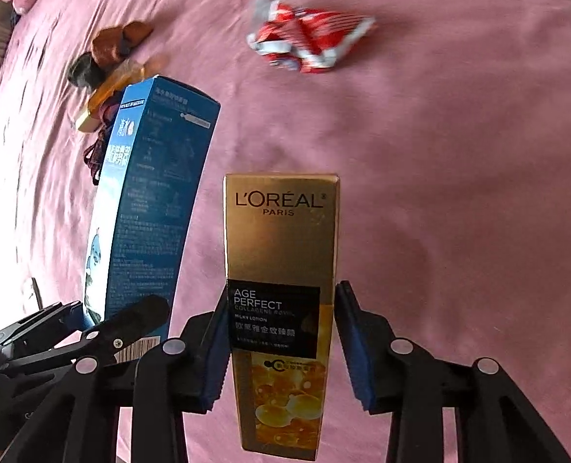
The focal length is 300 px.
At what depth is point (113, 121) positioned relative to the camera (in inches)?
10.82

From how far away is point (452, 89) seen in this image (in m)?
0.16

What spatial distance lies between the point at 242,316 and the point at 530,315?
18.2 centimetres

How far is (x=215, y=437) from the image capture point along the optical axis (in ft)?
0.79

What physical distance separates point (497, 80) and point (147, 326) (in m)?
0.27

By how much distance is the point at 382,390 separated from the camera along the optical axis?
0.219ft

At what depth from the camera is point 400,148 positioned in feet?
0.58

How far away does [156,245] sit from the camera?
15.6 cm

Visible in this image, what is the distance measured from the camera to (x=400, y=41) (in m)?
0.17

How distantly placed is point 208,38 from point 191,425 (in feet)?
1.28

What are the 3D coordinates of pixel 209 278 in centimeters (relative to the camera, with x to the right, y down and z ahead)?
(-6.1, 3.8, 23.4)

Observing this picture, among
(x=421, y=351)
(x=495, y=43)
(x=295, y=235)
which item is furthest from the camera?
(x=495, y=43)

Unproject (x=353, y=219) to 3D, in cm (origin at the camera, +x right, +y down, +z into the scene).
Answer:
(4.4, -0.8, 18.9)

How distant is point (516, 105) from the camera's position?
0.469ft

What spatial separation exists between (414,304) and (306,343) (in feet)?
0.34

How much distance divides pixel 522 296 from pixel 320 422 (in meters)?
0.15

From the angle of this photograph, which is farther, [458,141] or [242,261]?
[458,141]

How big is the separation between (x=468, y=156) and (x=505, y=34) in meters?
0.11

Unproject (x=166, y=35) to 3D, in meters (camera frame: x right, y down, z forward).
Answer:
(-0.137, -0.221, 0.267)

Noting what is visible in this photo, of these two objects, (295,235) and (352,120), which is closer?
(295,235)

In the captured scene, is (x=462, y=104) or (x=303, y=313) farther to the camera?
(x=462, y=104)

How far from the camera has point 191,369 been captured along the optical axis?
74 mm

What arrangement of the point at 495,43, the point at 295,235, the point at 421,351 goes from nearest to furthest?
the point at 421,351
the point at 295,235
the point at 495,43
